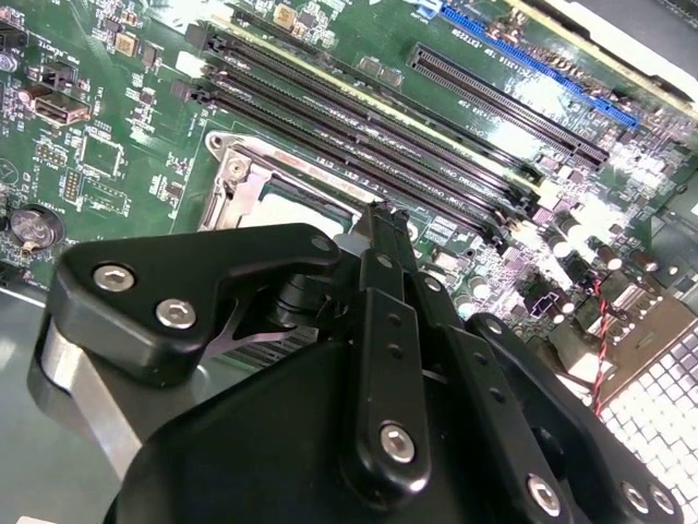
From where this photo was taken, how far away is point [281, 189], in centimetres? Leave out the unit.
18.9

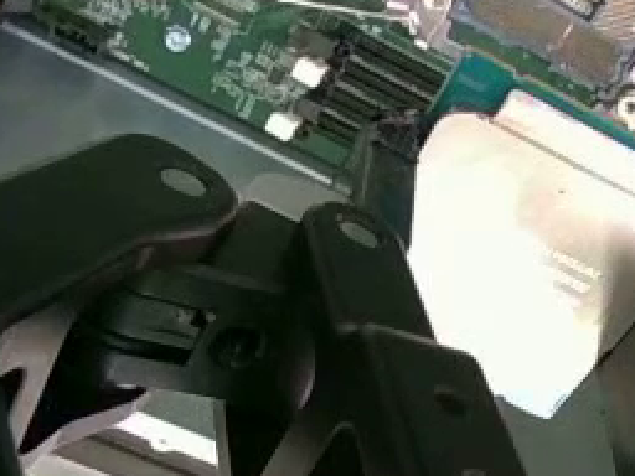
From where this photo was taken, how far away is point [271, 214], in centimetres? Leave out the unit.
12.2

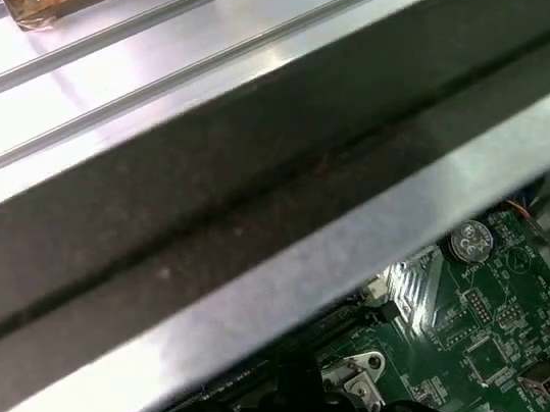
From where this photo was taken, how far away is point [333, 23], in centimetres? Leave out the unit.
23.2

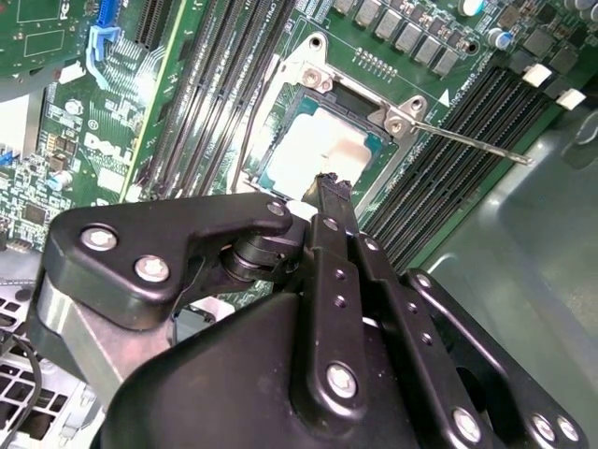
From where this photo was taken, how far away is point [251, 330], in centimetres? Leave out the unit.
7.2

